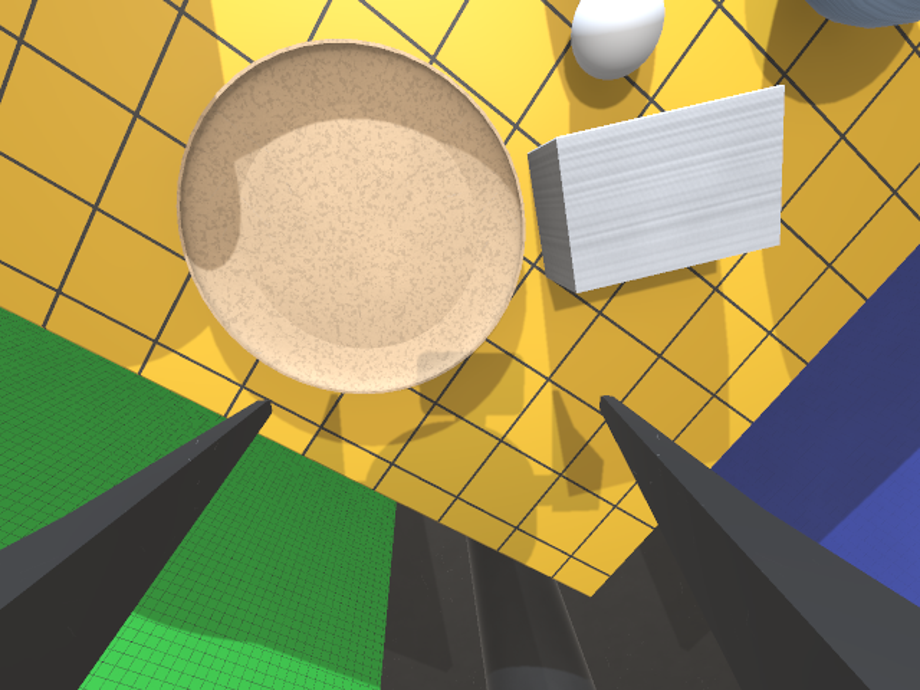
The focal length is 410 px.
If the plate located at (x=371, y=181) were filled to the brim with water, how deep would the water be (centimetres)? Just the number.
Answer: 0.9
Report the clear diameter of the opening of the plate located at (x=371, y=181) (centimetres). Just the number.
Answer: 13.2
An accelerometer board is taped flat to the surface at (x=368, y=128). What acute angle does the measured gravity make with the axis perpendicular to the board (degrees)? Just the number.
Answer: 0
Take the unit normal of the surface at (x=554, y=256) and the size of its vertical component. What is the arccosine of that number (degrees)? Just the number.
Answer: 90
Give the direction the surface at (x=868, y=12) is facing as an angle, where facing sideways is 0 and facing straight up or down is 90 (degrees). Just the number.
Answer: 2
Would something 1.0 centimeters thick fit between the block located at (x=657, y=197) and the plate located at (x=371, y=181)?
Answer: no
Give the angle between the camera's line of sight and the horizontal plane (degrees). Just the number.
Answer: 71
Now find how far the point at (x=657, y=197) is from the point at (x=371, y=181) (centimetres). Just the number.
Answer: 10.7
